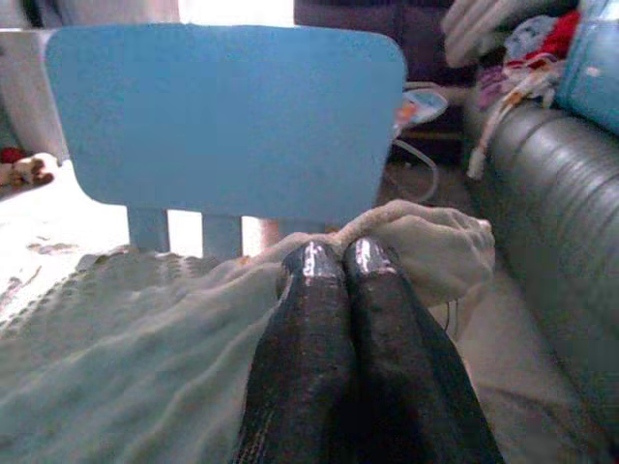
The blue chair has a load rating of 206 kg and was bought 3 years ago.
I want the one farther from the camera, pixel column 160, row 319 or pixel column 125, row 95.
=> pixel column 125, row 95
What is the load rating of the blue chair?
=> 206 kg
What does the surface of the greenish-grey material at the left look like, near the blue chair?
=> It has a bumpy texture with rows of small dots.
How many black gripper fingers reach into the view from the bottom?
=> Two black gripper fingers reach into the view.
Is pixel column 515, row 325 nearer to the camera than the spot seen at column 145, row 337, or the other way round?
=> spot seen at column 145, row 337
Distance between the spot seen at column 145, row 337 and pixel column 169, row 404 please
In cm, please. Number only.
=> 2.8
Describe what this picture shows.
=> Two dark gripper fingers point toward a pale cloth in front of a light blue plastic chair, with a dark padded couch on the right and clutter in the background.
Pixel column 327, row 50 — depth (cm)? Number only.
=> 34.8
